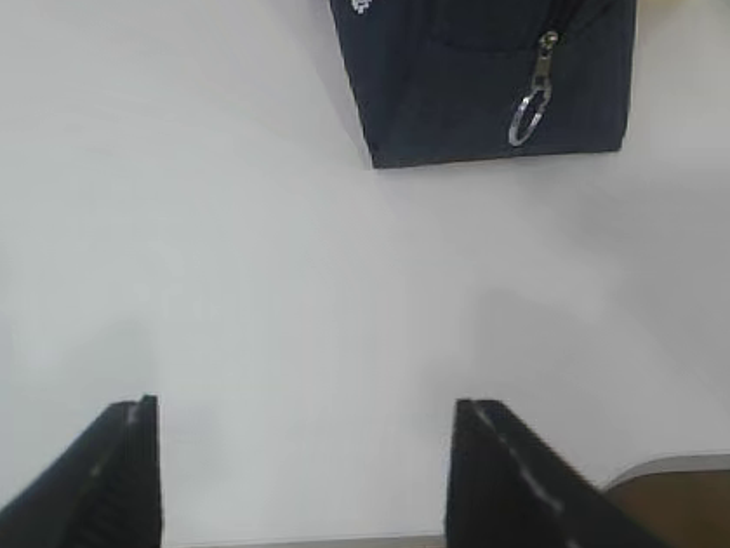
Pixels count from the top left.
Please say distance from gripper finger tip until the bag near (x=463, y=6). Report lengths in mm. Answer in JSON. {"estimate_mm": 264}
